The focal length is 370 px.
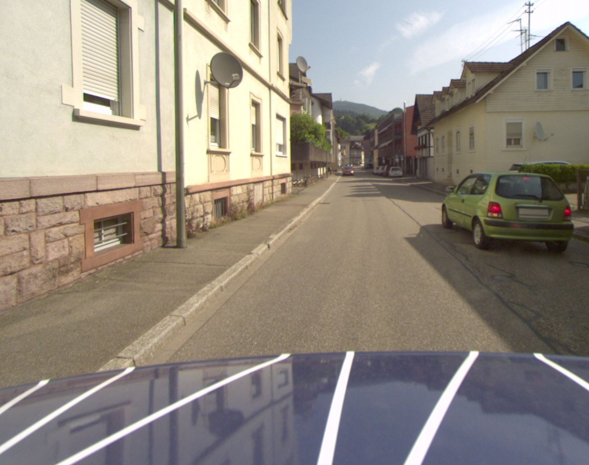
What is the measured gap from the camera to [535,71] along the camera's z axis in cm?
1664

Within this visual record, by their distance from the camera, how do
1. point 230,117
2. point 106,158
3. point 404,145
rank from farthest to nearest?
point 404,145
point 230,117
point 106,158

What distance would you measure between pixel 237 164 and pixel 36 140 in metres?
6.43

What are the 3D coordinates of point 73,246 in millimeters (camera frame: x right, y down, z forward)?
(-2611, 112, 5019)

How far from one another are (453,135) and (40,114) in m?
25.2

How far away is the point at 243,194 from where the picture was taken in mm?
11242

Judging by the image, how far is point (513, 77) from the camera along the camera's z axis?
55.3 ft

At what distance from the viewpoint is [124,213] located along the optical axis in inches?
235

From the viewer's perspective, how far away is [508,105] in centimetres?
1721

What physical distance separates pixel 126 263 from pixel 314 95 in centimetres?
5288

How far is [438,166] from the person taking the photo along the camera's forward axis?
29245mm

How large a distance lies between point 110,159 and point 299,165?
2665 centimetres

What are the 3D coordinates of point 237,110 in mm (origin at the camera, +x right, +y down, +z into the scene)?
(-1573, -3541, 10499)

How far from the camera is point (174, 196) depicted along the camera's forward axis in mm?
6766

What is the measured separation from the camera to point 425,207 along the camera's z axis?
13941 mm

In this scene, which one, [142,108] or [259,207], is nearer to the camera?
[142,108]

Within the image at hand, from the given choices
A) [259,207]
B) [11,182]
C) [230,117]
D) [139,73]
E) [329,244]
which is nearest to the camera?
[11,182]

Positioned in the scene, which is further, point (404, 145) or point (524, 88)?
point (404, 145)

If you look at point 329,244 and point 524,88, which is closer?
point 329,244

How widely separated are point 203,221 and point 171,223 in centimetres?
125

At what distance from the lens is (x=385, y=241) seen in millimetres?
8033

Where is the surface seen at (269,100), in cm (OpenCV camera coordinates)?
(-88, -515, 1389)

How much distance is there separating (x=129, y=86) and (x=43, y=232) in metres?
2.54
